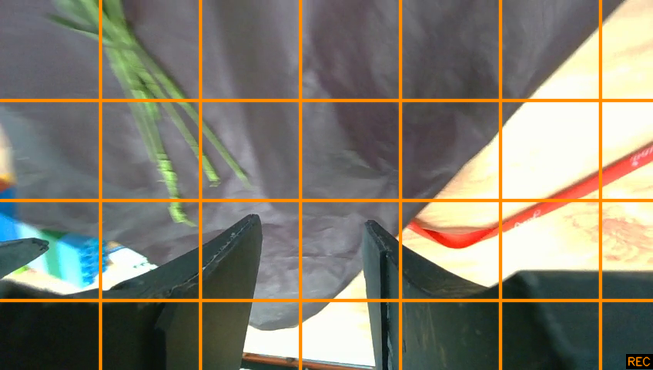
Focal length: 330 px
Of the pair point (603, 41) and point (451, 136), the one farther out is point (451, 136).
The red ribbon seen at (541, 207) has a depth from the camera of 15.8 centimetres.
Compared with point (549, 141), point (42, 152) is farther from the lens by 9.7 centimetres.
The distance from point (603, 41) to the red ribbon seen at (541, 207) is 7.4 centimetres.
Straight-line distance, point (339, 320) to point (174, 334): 20.5 centimetres.
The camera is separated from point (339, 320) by 25.0 centimetres.
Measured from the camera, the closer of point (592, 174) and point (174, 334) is point (174, 334).
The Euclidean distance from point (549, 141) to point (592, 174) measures 2.4 centimetres.
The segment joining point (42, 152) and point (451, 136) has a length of 28.2 centimetres.
